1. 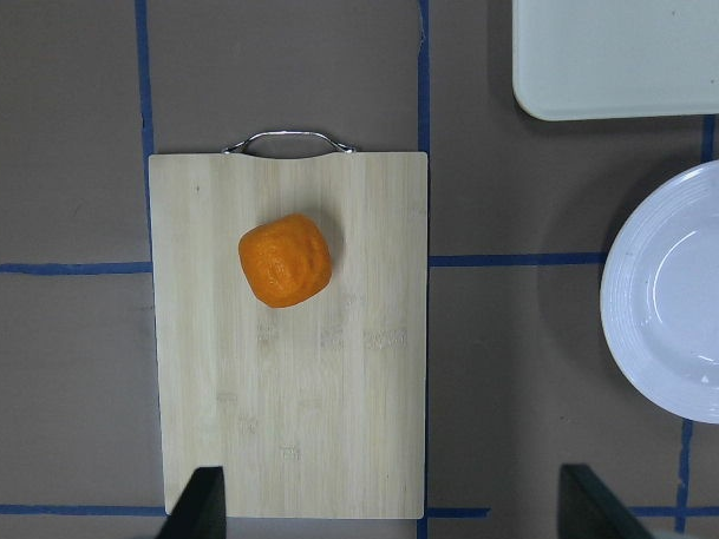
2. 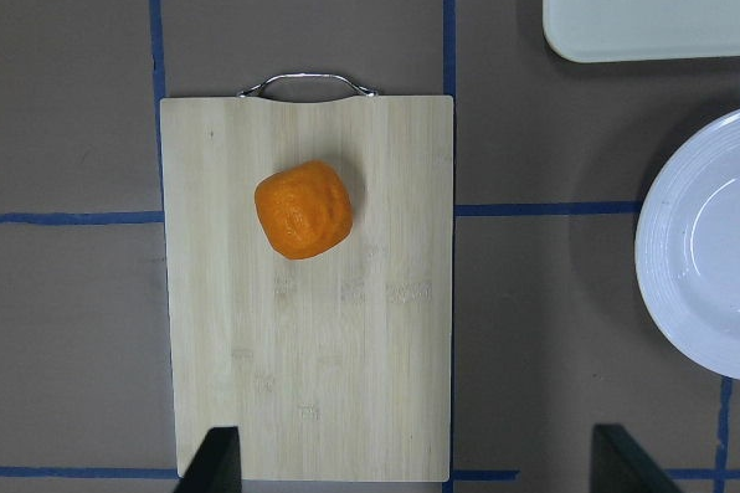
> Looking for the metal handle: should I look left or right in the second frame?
left
